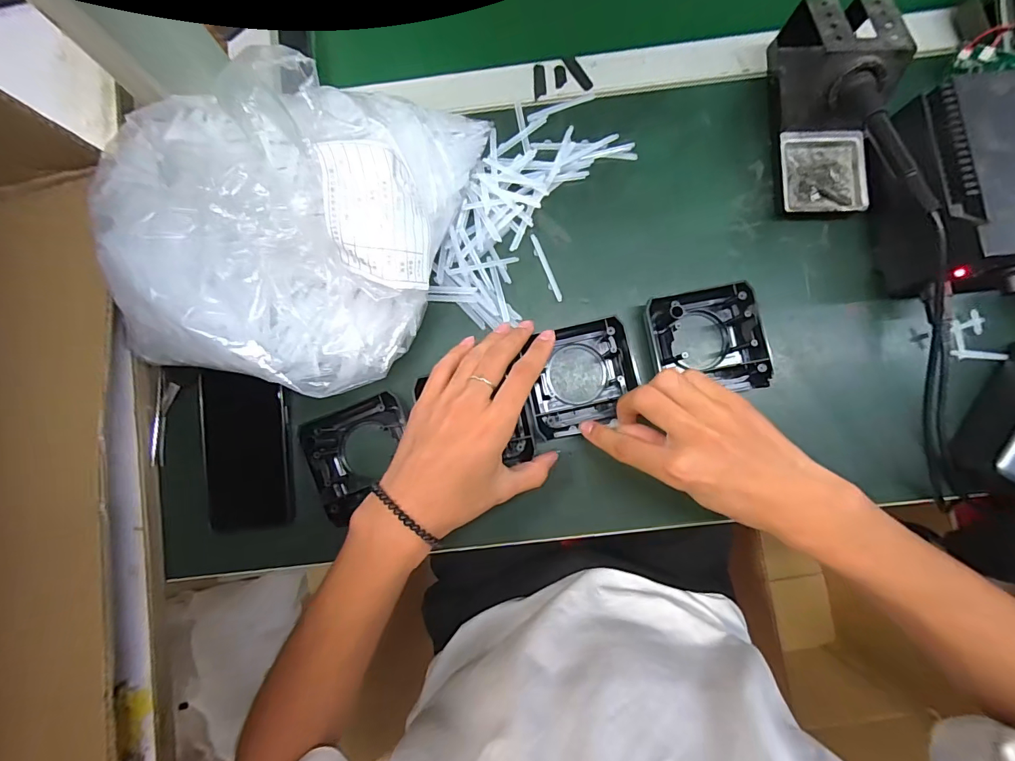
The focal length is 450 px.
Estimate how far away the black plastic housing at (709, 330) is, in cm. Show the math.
Edges: (648, 336), (765, 336)
Actual size ≈ 9.8 cm
Apparent size = 765 - 648 = 117 px
Depth = focal length × actual size / apparent size = 450 × 9.8 / 117 = 37.7 cm
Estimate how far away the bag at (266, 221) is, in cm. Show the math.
Edges: (97, 165), (429, 287)
Actual size ≈ 26.8 cm
Apparent size = √((429 - 97)² + (287 - 165)²) = 354 px
Depth = focal length × actual size / apparent size = 450 × 26.8 / 354 = 34.1 cm
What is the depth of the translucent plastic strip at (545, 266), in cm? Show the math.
Edges: (530, 233), (559, 302)
Actual size ≈ 6.7 cm
Apparent size = √((559 - 530)² + (302 - 233)²) = 75 px
Depth = focal length × actual size / apparent size = 450 × 6.7 / 75 = 40.2 cm
